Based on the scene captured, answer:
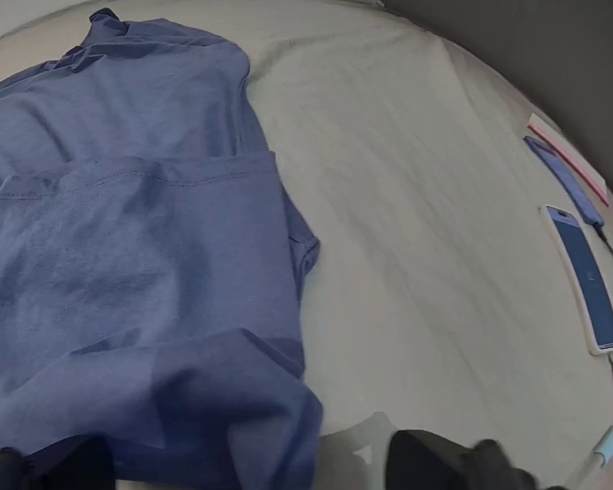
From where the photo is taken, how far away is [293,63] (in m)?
0.31

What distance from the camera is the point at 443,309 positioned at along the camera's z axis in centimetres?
14.8

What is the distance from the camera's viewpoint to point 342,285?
0.476ft

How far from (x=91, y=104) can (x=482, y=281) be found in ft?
1.13

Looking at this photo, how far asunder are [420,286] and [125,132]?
225 mm

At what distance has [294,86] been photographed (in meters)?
0.27

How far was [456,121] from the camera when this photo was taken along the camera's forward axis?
12.06 inches

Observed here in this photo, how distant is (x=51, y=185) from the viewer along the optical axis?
0.14m

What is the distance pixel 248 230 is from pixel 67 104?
253 millimetres

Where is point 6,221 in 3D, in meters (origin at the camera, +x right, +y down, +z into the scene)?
(-0.182, -0.026, 0.122)

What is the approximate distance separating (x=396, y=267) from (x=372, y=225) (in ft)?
0.09

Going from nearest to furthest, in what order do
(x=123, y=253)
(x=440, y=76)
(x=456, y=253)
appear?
(x=123, y=253), (x=456, y=253), (x=440, y=76)

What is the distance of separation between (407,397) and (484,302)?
0.262ft

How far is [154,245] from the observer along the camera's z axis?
0.13 m

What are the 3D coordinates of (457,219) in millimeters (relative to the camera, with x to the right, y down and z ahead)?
(105, -21, 195)

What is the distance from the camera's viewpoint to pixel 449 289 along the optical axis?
157 millimetres

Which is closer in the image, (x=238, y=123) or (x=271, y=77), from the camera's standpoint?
(x=238, y=123)

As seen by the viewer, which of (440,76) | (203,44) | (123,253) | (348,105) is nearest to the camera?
(123,253)

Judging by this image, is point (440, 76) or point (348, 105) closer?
point (348, 105)

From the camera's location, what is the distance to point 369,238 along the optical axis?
0.543 feet

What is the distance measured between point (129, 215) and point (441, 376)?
177 mm

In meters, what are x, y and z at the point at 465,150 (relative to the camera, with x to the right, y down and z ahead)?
(0.156, -0.096, 0.265)

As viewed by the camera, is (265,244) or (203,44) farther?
(203,44)
